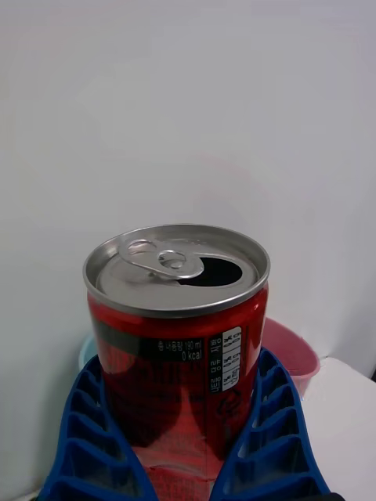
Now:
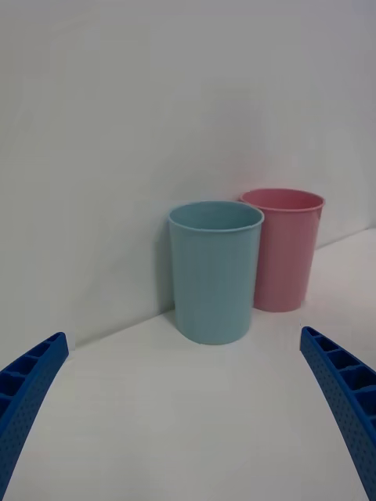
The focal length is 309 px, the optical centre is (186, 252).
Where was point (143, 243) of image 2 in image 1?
[28, 384]
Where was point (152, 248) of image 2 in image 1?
[43, 391]
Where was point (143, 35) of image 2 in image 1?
[114, 59]
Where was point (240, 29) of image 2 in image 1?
[256, 105]
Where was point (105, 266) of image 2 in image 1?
out of view
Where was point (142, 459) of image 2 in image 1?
out of view
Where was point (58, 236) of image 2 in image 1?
out of view
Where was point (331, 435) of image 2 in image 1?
out of view
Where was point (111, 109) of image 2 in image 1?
[20, 157]
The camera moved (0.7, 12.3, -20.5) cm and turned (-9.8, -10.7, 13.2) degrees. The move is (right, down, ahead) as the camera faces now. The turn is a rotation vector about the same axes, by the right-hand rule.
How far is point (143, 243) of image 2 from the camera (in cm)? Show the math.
In image 1: (28, 384)
Lens distortion: small
Corrected for the turn = (28, 384) rotated by (9.8, 10.7, -13.2) degrees = (125, 341)
Shift in y = 341 − 243 = 98 px
Pixels from centre = 341 − 252 = 89 px
Depth = (focal length × move down − pixels from centre × move ahead) / shift = (309 × 12.3 − 89 × (-20.5)) / 98 = (3800.7 − (-1824.5)) / 98 = 5625.2 / 98 = 57.4 cm
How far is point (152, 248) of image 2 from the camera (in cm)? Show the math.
In image 1: (43, 391)
Lens distortion: small
Corrected for the turn = (43, 391) rotated by (9.8, 10.7, -13.2) degrees = (139, 345)
Shift in y = 345 − 248 = 97 px
Pixels from centre = 345 − 252 = 93 px
Depth = (focal length × move down − pixels from centre × move ahead) / shift = (309 × 12.3 − 93 × (-20.5)) / 97 = (3800.7 − (-1906.5)) / 97 = 5707.2 / 97 = 58.8 cm
